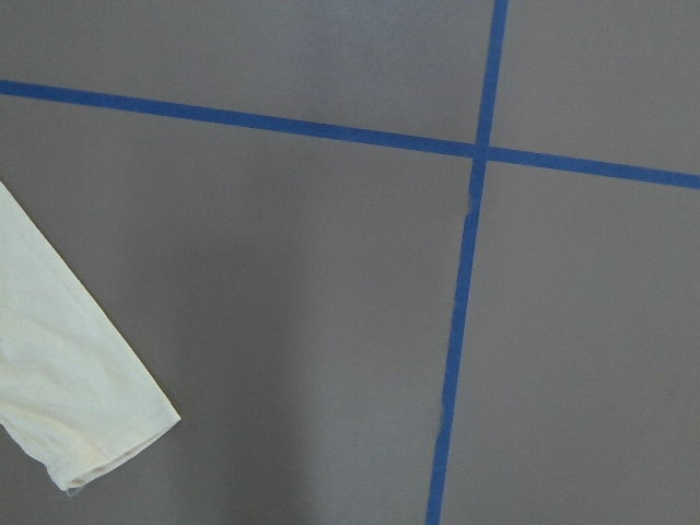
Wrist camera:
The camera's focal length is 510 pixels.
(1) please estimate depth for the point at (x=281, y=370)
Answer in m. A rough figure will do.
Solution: 0.36 m
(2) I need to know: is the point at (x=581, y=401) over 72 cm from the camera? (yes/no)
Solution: No
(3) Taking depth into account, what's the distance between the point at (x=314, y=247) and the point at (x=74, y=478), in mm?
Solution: 234 mm
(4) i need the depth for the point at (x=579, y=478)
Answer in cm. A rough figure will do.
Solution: 37 cm
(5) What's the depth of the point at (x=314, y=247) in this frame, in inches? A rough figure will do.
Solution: 14 in
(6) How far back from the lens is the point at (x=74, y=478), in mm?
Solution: 355 mm
